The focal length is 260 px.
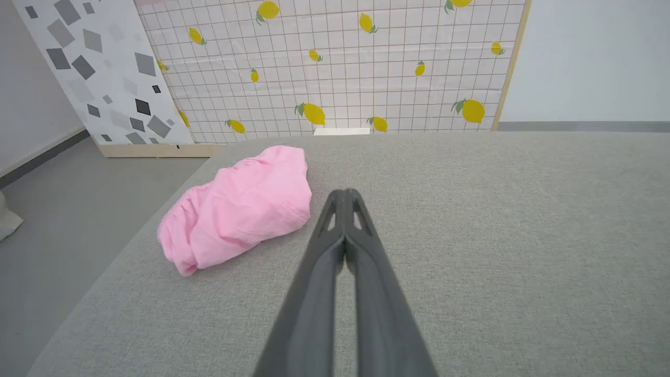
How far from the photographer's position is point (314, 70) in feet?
2.945

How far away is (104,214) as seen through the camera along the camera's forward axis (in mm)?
948

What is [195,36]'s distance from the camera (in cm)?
87.3

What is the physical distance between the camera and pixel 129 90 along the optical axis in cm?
102.6

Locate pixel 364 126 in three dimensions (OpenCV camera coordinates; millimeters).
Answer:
(119, -199, 1002)

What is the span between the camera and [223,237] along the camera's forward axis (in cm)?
24.5

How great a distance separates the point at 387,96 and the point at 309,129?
0.332 m

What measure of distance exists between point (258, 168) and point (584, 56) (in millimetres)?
1283

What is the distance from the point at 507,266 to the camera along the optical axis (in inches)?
9.27

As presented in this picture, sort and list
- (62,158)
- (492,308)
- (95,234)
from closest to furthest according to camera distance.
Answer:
(492,308) < (95,234) < (62,158)

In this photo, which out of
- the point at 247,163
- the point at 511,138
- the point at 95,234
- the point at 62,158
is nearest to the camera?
the point at 247,163

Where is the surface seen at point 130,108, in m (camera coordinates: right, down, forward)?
(-0.887, -0.299, 1.082)

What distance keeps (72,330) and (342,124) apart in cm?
89.9

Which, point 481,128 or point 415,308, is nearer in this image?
point 415,308

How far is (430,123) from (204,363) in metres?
0.961

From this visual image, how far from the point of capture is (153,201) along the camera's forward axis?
98.2 centimetres

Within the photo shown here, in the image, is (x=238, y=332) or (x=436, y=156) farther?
(x=436, y=156)

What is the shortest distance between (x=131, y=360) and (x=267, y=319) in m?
0.121

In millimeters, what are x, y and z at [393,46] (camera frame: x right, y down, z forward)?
(192, -426, 824)

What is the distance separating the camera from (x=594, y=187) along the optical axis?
1.010 ft

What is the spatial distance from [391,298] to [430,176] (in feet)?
1.029

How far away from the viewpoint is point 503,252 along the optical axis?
248mm

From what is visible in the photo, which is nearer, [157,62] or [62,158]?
[157,62]
